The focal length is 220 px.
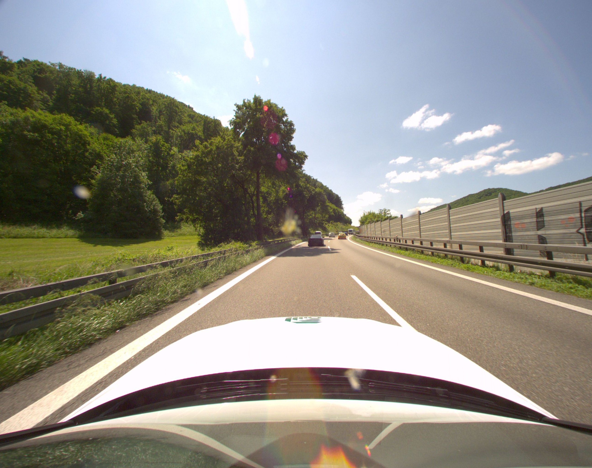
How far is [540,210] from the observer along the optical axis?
8373 mm

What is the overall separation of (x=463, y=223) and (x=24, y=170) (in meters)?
55.7

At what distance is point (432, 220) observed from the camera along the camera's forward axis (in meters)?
16.1

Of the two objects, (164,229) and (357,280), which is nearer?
(357,280)

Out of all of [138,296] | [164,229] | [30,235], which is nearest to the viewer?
[138,296]

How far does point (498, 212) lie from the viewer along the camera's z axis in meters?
10.3

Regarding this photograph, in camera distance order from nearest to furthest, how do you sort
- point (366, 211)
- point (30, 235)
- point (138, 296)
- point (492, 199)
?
point (138, 296) < point (492, 199) < point (30, 235) < point (366, 211)

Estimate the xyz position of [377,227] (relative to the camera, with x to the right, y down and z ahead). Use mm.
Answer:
(11338, -793, 32583)

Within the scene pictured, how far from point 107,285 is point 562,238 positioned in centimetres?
1343

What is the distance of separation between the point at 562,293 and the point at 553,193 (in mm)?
4516

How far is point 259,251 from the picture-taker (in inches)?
560

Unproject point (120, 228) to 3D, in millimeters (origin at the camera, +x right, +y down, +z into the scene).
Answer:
(-27833, -587, 34404)

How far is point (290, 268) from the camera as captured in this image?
380 inches

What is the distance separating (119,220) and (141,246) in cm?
790

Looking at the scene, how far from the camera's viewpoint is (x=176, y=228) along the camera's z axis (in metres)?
48.2

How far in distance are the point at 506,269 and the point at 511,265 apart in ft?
2.11

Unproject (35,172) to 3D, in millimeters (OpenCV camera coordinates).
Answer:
(-41621, -9271, 34851)

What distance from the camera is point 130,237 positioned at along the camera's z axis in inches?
1418

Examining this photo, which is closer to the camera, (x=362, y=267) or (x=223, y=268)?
(x=223, y=268)

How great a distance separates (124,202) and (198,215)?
2208 cm

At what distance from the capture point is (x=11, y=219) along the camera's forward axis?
3417cm

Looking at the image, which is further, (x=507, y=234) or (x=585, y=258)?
(x=507, y=234)

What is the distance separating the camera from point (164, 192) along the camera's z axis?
2282 inches
